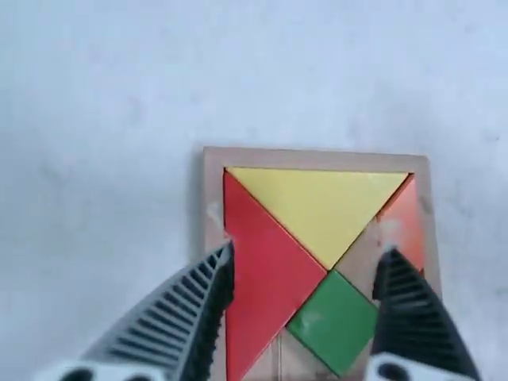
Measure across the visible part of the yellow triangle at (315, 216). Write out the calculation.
Actual size ~ 4.1 cm
Edge pixels: (314, 257), (317, 169)
Size in pixels = sqrt((317 - 314)**2 + (257 - 169)**2) = 88 px
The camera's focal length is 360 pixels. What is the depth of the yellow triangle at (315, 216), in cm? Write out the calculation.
Distance from the camera = focal length * actual size / size in pixels = 360 * 4.1 / 88 = 16.8 cm
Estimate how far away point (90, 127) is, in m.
0.162
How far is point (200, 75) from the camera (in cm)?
17.7
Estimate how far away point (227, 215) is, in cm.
15.9
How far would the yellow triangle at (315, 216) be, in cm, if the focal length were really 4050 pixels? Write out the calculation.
Distance from the camera = focal length * actual size / size in pixels = 4050 * 4.1 / 88 = 188.7 cm
